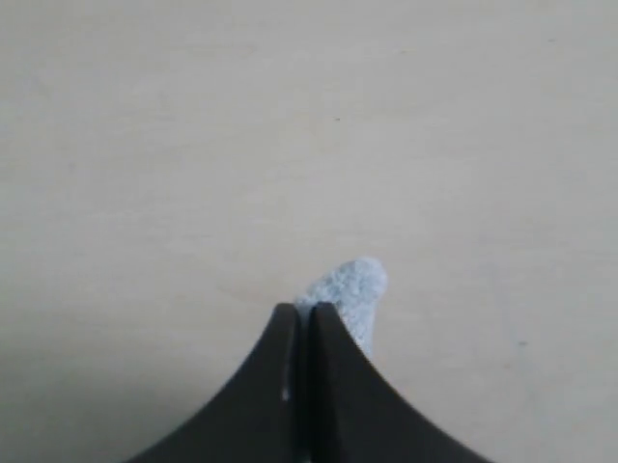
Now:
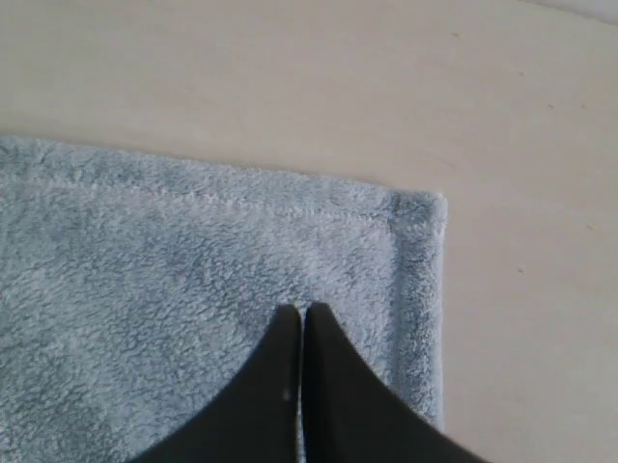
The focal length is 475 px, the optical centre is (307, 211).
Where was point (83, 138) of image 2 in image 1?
out of view
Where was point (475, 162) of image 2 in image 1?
[289, 45]
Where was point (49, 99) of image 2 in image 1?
out of view
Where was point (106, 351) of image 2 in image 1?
out of view
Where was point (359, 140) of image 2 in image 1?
[171, 64]
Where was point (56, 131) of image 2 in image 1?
out of view
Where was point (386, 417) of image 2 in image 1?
on the gripper
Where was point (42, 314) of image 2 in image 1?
out of view
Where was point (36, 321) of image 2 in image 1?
out of view
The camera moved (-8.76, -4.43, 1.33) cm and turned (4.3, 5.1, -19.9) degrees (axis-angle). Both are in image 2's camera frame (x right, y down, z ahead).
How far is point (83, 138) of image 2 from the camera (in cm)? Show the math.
In image 1: out of view, so can't triangulate
Depth by eye ≈ 20.2 cm
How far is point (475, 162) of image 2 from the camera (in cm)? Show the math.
In image 1: (289, 45)
Lens distortion: small
Corrected for the turn = (289, 45) rotated by (-4.3, -5.1, 19.9) degrees = (299, 80)
Parallax in x = 299 − 475 = -176 px
Pixels from centre = 299 − 307 = -8 px
Depth = (focal length × move right − pixels from centre × move ahead) ÷ parallax = (475 × (-8.76) − (-8) × 1.33) ÷ (-176) = (-4161 − (-10.64)) ÷ (-176) = -4150.36 ÷ (-176) = 23.6 cm
